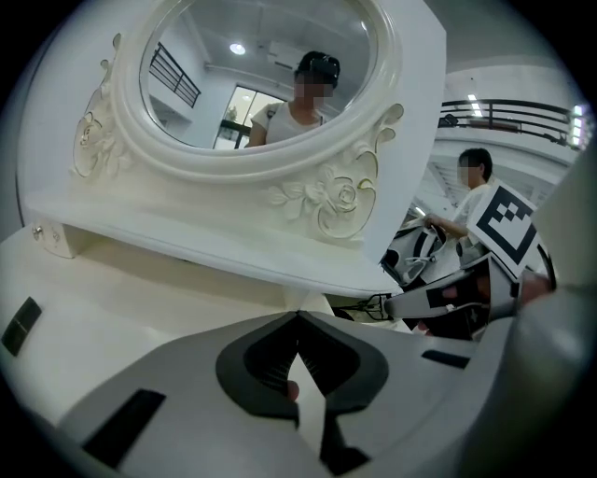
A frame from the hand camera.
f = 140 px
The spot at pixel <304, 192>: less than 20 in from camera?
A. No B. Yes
B
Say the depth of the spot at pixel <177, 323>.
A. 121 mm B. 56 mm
A
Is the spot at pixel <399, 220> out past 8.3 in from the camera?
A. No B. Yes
B
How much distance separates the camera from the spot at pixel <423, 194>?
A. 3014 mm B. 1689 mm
A
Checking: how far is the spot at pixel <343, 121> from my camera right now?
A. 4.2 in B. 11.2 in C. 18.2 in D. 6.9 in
D
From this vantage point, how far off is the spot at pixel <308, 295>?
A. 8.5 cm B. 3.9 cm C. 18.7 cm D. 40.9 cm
C
